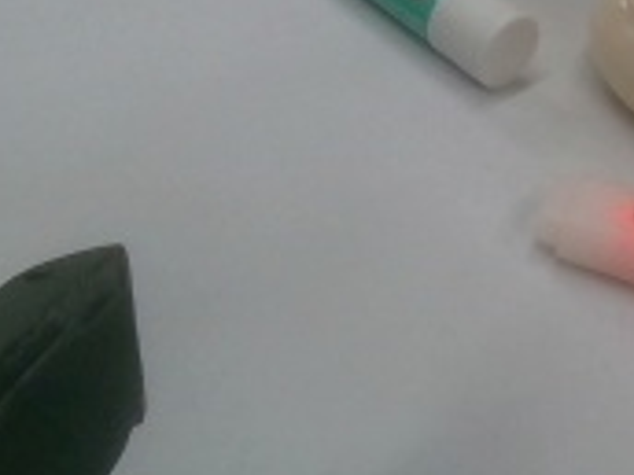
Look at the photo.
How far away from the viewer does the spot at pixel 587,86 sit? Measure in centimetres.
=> ~25.3 centimetres
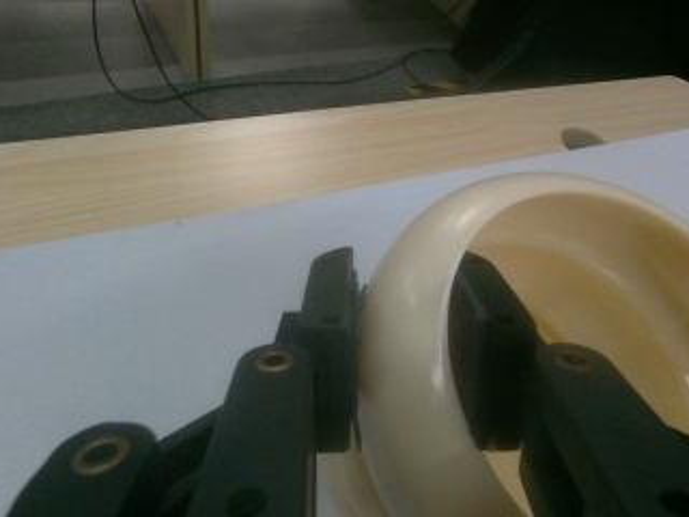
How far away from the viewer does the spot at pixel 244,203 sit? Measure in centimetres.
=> ~28.9 centimetres
